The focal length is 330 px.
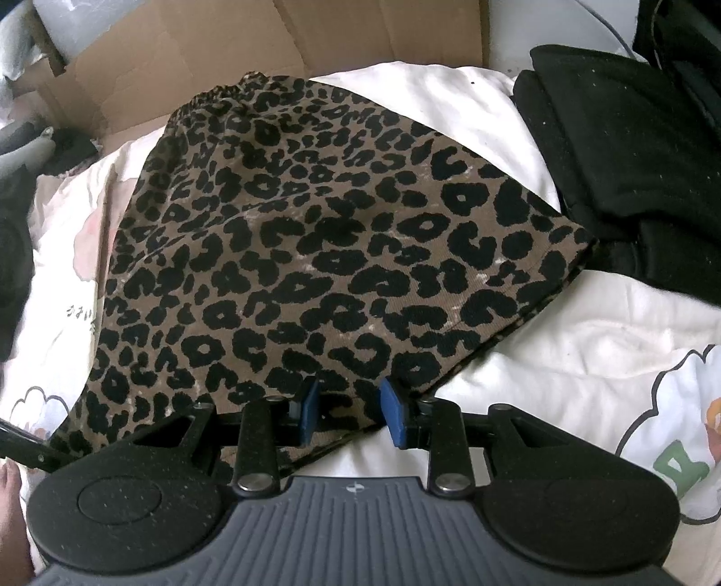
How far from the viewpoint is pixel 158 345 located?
19.5 centimetres

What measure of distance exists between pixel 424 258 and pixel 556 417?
11.4 cm

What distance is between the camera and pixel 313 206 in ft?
0.684

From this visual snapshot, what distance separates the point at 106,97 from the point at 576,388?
2.624ft

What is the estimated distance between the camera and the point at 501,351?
6.37 inches

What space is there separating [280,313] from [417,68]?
0.327 metres

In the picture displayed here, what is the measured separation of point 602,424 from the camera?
0.128 m

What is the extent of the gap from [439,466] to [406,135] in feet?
0.796

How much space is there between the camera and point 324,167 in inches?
9.54

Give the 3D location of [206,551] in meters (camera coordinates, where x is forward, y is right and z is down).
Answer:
(0.037, -0.022, 0.037)

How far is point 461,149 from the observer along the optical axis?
0.212 metres

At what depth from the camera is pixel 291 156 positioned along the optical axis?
0.259 m

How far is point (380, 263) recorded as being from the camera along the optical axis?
0.192 metres

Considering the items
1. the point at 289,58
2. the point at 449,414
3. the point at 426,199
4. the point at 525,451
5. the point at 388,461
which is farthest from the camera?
the point at 289,58

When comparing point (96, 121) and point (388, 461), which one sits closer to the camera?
point (388, 461)

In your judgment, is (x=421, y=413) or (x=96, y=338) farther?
(x=96, y=338)

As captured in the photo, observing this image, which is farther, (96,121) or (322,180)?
(96,121)

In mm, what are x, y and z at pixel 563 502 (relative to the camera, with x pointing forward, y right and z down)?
(44, 38, 35)

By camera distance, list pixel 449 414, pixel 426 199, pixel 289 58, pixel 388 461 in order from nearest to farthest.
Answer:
pixel 449 414 < pixel 388 461 < pixel 426 199 < pixel 289 58

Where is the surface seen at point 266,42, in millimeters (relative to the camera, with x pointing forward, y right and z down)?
(344, -117, -366)

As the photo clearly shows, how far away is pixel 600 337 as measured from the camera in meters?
0.149

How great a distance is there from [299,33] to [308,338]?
0.403 m

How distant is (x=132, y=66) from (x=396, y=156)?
1.739ft
